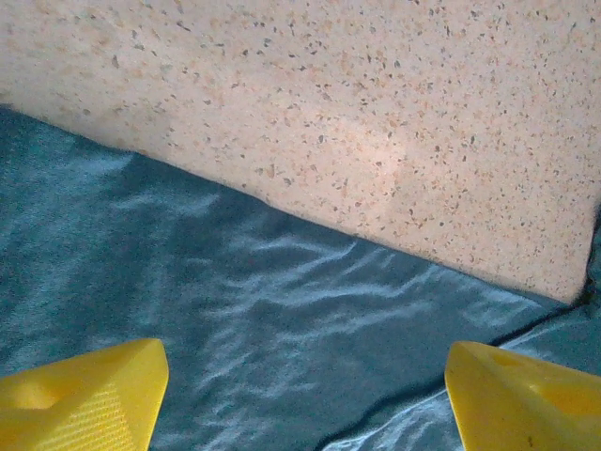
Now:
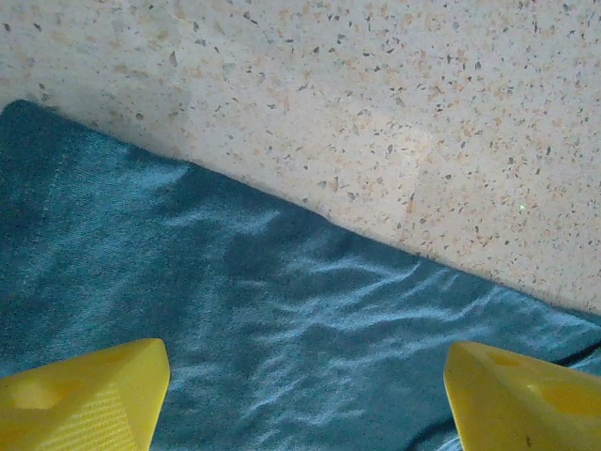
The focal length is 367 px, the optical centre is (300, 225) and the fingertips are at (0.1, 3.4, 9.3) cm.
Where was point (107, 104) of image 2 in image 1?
[57, 101]
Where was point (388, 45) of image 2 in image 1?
[311, 47]
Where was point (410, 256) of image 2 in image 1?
[347, 236]
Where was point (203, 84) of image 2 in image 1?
[143, 83]
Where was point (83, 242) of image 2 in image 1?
[37, 223]
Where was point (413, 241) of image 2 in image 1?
[350, 222]
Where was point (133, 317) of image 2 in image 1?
[88, 292]
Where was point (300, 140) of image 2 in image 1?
[236, 132]
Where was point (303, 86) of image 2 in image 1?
[236, 84]
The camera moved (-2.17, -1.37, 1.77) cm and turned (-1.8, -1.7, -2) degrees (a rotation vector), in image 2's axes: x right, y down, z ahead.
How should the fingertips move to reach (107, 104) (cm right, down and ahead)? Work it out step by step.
Same point in image 1: (57, 101)
Lens distortion: small
With the camera's turn undone = (57, 101) rotated by (1.8, 1.7, 2) degrees = (74, 82)
Parallax in x = 74 - 107 = -33 px
Pixels from centre = 74 - 300 = -226 px
Depth = (focal length * move right - pixels from centre * move ahead) / parallax = (367 * (-2.17) - (-226) * 1.77) / (-33) = (-796.39 - (-400.02)) / (-33) = -396.37 / (-33) = 12.0 cm
Right of the camera = (x - centre x) * depth / focal length = (107 - 300) * 12.0 / 367 = -6.3 cm
Down from the camera = (y - centre y) * depth / focal length = (104 - 225) * 12.0 / 367 = -4.0 cm
From the fingertips = (right, down, depth) - fingertips = (-6.3, -4.0, 12.0) - (0.1, 3.4, 9.3) = (-6.4, -7.4, 2.7) cm
Would closing now pinch that exact spot? no
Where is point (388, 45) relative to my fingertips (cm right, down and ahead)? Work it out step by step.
Same point in image 1: (311, 47)
Lens distortion: small
With the camera's turn undone = (311, 47) rotated by (1.8, 1.7, 2) degrees = (329, 33)
Parallax in x = 329 - 388 = -59 px
Pixels from centre = 329 - 300 = 29 px
Depth = (focal length * move right - pixels from centre * move ahead) / parallax = (367 * (-2.17) - 29 * 1.77) / (-59) = (-796.39 - 51.33) / (-59) = -847.72 / (-59) = 14.4 cm
Right of the camera = (x - centre x) * depth / focal length = (388 - 300) * 14.4 / 367 = 3.5 cm
Down from the camera = (y - centre y) * depth / focal length = (45 - 225) * 14.4 / 367 = -7.1 cm
From the fingertips = (right, down, depth) - fingertips = (3.5, -7.1, 14.4) - (0.1, 3.4, 9.3) = (3.4, -10.5, 5.1) cm
Would closing now pinch that exact spot? no
